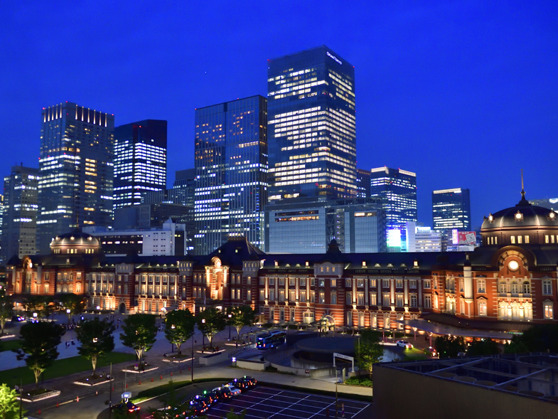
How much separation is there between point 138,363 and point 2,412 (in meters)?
34.7

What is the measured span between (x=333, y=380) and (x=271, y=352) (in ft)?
54.9

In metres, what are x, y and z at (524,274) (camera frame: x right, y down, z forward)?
(39.80, 10.61, 77.68)

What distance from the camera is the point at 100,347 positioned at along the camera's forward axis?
61.5 metres

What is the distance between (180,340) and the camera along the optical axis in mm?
71553

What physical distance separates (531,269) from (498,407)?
195 ft

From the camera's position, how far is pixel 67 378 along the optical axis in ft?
205

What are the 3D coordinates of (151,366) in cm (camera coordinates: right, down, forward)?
(-1784, 2199, 6871)

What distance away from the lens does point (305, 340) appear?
72.3 m

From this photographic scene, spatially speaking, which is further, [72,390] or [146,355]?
[146,355]

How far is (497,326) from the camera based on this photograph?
7564 cm

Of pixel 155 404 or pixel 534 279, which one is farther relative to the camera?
pixel 534 279

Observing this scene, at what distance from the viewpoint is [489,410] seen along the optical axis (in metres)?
25.9

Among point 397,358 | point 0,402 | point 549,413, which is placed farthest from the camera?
point 397,358

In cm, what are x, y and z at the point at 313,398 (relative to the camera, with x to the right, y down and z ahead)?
(381, 2060, 5293)

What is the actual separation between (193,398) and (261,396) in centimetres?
767

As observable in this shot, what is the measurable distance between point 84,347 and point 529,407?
2114 inches

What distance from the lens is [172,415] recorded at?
2831 centimetres

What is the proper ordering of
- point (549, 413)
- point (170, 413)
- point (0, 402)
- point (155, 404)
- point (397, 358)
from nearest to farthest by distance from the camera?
1. point (549, 413)
2. point (170, 413)
3. point (0, 402)
4. point (155, 404)
5. point (397, 358)

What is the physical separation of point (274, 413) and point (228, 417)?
24762 millimetres

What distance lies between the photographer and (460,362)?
33920mm

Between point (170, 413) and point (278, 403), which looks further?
point (278, 403)

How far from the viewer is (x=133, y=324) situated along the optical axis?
66.7 meters
